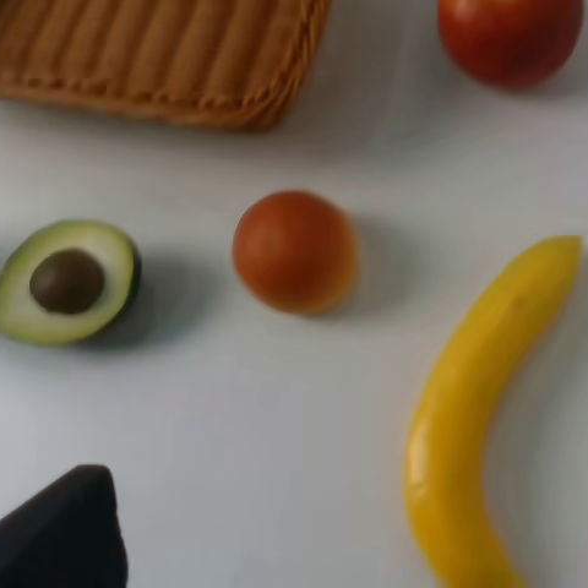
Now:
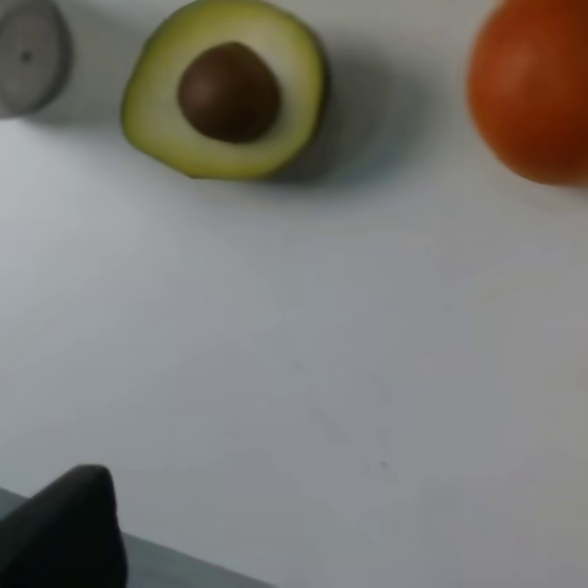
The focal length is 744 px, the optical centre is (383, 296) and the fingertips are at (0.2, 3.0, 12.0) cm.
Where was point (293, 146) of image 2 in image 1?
[113, 311]
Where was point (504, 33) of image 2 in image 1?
[249, 219]
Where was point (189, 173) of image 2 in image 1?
[36, 342]
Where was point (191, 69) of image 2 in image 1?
[40, 266]
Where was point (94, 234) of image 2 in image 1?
out of view
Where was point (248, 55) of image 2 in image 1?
[81, 253]
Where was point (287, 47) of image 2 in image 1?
[109, 246]
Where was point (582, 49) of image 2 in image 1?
[295, 220]
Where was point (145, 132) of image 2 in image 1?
[5, 318]
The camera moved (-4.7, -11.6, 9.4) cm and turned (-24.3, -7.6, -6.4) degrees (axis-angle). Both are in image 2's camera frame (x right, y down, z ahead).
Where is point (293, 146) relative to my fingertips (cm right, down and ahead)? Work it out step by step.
Match in image 1: (113, 311)
Lens distortion: small
Without the rotation = (113, 311) rotated by (24.3, 7.6, 6.4) degrees = (220, -43)
Disparity in y = -43 − 146 = -189 px
Pixels from centre = -43 − 296 = -339 px
Depth = (focal length × move down − pixels from centre × move ahead) ÷ disparity = (744 × (-11.6) − (-339) × 9.4) ÷ (-189) = (-8630.4 − (-3186.6)) ÷ (-189) = -5443.8 ÷ (-189) = 28.8 cm
Right of the camera = (x − centre x) × depth ÷ focal length = (293 − 383) × 28.8 ÷ 744 = -3.5 cm
Down from the camera = (y − centre y) × depth ÷ focal length = (146 − 296) × 28.8 ÷ 744 = -5.8 cm
Offset = (right, down, depth) − fingertips = (-3.5, -5.8, 28.8) − (0.2, 3.0, 12.0) = (-3.7, -8.8, 16.8) cm
Between the fingers? no
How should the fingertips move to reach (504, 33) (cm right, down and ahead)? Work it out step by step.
Match in image 1: (249, 219)
Lens distortion: small
Without the rotation = (249, 219) rotated by (24.3, 7.6, 6.4) degrees = (368, -144)
Disparity in y = -144 − 33 = -177 px
Pixels from centre = -144 − 296 = -440 px
Depth = (focal length × move down − pixels from centre × move ahead) ÷ disparity = (744 × (-11.6) − (-440) × 9.4) ÷ (-177) = (-8630.4 − (-4136)) ÷ (-177) = -4494.4 ÷ (-177) = 25.4 cm
Right of the camera = (x − centre x) × depth ÷ focal length = (504 − 383) × 25.4 ÷ 744 = 4.1 cm
Down from the camera = (y − centre y) × depth ÷ focal length = (33 − 296) × 25.4 ÷ 744 = -9.0 cm
Offset = (right, down, depth) − fingertips = (4.1, -9.0, 25.4) − (0.2, 3.0, 12.0) = (3.9, -12.0, 13.4) cm
Between the fingers? no
